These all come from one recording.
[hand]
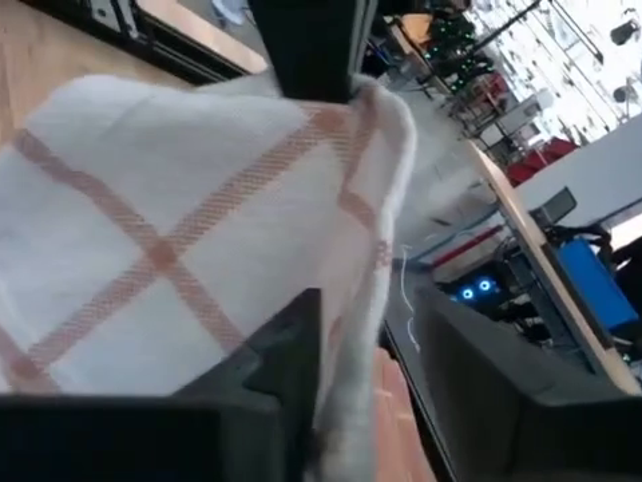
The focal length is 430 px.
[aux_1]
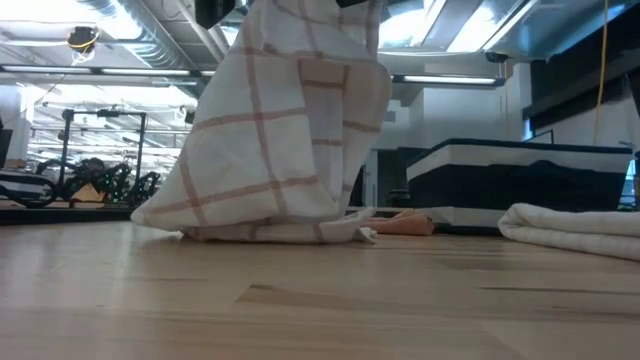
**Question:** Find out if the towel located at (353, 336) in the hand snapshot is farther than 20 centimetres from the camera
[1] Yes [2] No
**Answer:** 2

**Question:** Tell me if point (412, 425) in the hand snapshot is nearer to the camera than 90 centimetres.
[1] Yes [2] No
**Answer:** 1

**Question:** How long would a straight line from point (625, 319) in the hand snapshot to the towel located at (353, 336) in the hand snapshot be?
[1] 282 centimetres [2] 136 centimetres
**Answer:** 1

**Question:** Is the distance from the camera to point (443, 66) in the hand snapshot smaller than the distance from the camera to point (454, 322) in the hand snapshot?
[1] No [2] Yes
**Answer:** 1

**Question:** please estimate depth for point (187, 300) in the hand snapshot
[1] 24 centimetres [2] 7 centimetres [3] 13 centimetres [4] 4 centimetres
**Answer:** 3

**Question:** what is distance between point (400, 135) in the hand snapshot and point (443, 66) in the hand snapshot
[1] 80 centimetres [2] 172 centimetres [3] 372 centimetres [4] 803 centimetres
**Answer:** 3

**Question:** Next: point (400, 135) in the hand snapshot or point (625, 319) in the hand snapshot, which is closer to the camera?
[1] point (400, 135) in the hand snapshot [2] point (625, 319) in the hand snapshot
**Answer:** 1

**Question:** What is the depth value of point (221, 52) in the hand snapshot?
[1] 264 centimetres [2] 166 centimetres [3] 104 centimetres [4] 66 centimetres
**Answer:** 4

